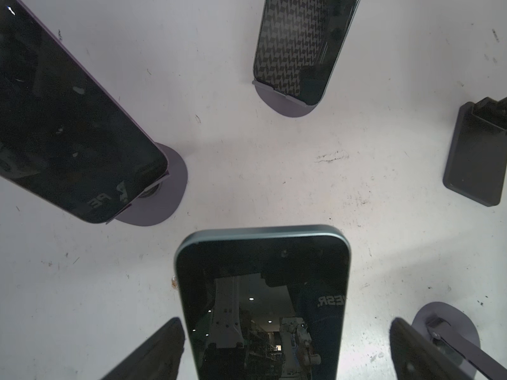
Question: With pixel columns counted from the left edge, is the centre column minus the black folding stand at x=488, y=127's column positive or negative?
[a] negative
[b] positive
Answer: a

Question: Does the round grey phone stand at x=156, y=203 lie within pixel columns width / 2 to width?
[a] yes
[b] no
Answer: b

